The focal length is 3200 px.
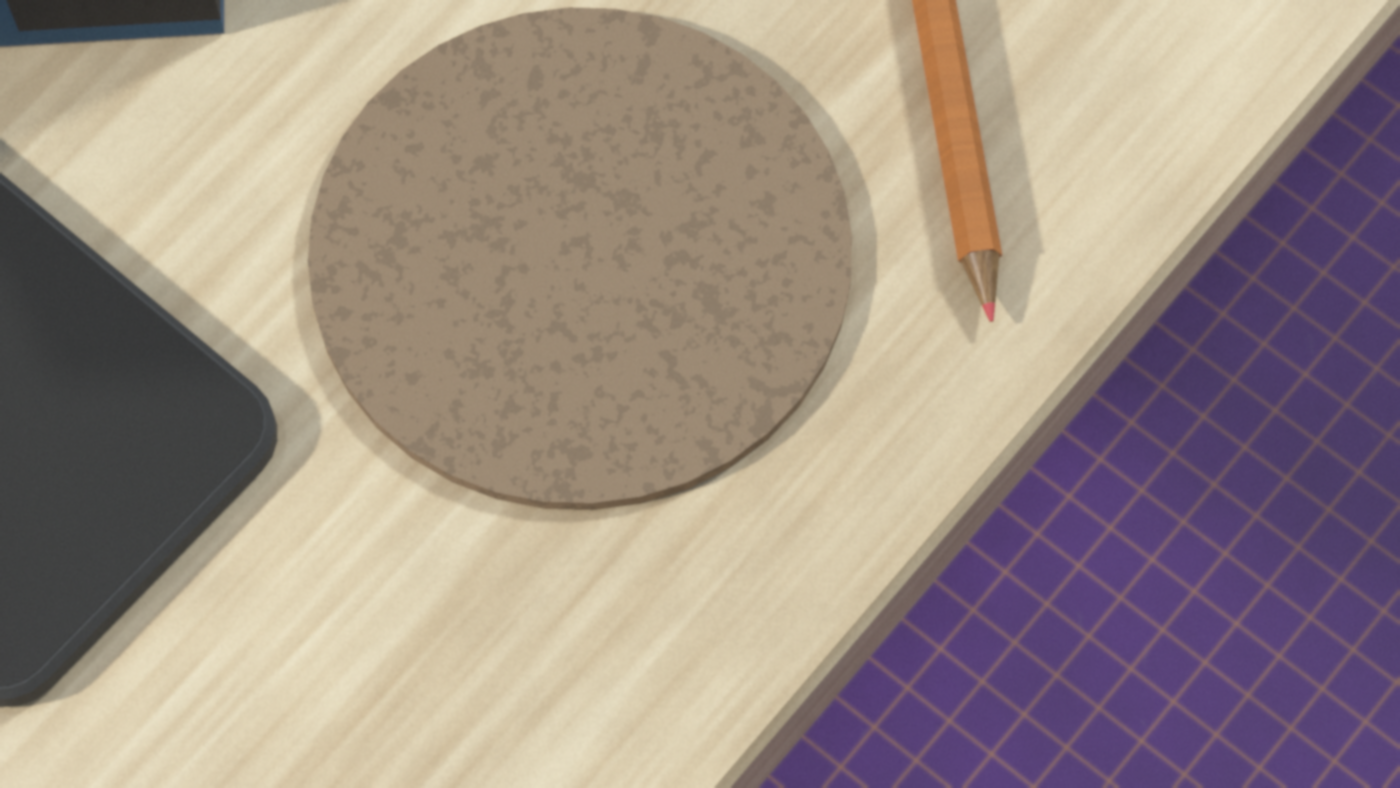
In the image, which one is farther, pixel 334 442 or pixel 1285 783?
pixel 1285 783

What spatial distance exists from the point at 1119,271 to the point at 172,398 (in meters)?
0.18

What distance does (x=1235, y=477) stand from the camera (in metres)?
1.50

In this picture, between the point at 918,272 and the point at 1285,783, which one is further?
the point at 1285,783

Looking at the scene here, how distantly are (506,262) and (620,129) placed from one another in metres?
0.04

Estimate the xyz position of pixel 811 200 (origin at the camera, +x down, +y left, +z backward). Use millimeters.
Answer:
(-37, -22, -619)

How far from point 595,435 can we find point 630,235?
0.137 feet

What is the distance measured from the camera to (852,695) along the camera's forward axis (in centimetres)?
146.5

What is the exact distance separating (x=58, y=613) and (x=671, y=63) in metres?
0.16

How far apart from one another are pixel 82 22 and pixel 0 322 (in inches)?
2.55

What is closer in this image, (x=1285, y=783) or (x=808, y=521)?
(x=808, y=521)

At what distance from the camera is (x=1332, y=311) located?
1.54 metres

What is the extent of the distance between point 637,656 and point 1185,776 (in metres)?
0.90

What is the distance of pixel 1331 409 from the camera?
1518 mm

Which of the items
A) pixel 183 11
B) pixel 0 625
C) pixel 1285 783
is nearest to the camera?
pixel 0 625

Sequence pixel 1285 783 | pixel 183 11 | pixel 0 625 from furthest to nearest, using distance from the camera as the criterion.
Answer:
pixel 1285 783 → pixel 183 11 → pixel 0 625

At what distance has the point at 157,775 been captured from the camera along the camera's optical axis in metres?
0.58

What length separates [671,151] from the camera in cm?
62.3

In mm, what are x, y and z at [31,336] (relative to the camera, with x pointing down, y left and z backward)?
(-11, 126, -603)

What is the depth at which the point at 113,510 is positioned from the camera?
0.59 metres

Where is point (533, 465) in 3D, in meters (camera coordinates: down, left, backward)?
(0.013, 0.031, -0.598)

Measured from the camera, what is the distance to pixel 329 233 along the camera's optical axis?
61.6cm

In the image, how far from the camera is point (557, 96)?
2.058 ft
